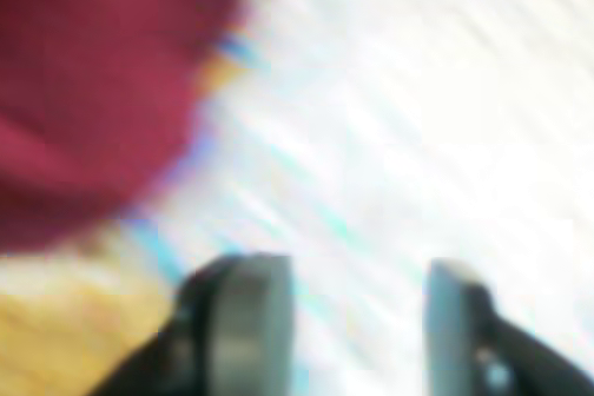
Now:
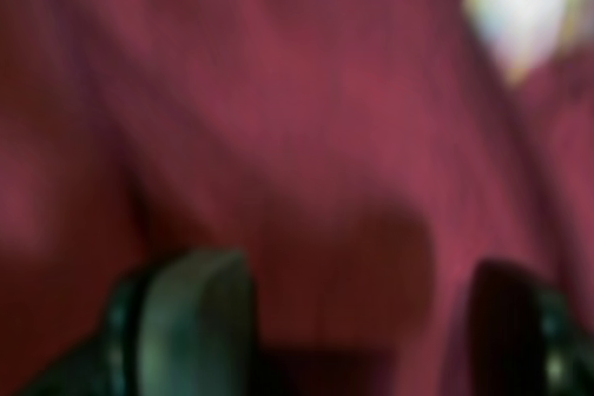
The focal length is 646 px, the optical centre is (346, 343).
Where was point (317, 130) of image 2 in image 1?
out of view
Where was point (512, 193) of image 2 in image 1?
out of view
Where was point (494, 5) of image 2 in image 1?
out of view
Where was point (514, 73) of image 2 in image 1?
out of view
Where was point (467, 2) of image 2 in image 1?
out of view
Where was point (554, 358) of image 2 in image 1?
on the gripper
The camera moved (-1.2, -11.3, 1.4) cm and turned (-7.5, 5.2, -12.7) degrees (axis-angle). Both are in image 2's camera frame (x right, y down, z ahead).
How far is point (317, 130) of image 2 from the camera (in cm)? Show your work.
In image 1: out of view, so can't triangulate
Depth by eye: about 13.5 cm
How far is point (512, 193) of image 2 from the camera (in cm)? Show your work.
In image 1: out of view, so can't triangulate
Depth by eye: about 14.4 cm
